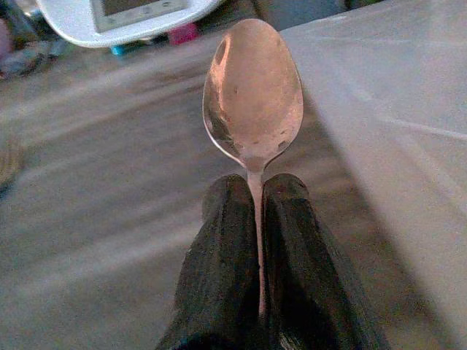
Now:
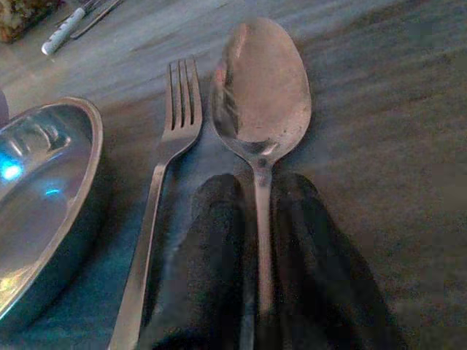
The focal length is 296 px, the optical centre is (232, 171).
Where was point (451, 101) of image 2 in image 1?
[137, 145]
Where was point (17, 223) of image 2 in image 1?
out of view
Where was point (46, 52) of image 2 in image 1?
out of view
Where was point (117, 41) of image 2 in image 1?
out of view
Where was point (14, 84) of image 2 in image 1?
out of view
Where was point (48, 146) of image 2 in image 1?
out of view
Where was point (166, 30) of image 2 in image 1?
[21, 118]
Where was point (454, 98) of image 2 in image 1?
[139, 143]
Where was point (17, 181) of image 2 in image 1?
out of view
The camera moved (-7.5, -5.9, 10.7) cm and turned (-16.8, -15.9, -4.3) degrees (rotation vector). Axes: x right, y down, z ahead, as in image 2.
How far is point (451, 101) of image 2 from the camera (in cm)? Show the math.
Match in image 1: (137, 145)
Lens distortion: small
Without the rotation = (137, 145) rotated by (16.8, 15.9, 4.3) degrees = (225, 51)
Disparity in x = 225 - 451 = -226 px
Pixels from centre = 225 - 232 = -7 px
Depth = (focal length × move right - pixels from centre × move ahead) / disparity = (296 × (-7.5) - (-7) × 10.7) / (-226) = (-2220 - (-74.9)) / (-226) = -2145.1 / (-226) = 9.5 cm
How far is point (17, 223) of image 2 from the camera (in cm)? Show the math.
Match in image 1: out of view, so can't triangulate
Depth by eye ≈ 15.5 cm
